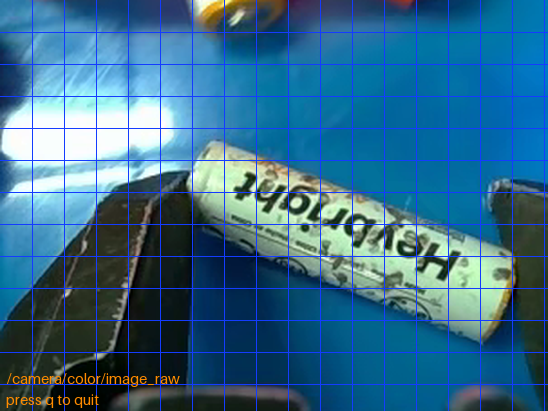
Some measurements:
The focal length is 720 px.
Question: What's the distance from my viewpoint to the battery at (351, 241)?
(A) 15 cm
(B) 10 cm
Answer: B

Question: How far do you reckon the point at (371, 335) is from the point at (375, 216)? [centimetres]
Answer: 2 cm

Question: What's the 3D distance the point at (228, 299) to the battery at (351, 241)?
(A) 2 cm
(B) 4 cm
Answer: A

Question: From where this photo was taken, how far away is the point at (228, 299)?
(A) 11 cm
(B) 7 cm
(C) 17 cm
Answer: A

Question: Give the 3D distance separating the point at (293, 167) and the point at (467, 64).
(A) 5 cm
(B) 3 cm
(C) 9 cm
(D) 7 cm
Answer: B

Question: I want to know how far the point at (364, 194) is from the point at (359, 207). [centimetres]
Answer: 1 cm

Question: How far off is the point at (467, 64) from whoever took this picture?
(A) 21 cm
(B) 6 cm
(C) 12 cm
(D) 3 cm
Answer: C

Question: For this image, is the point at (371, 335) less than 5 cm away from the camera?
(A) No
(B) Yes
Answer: A

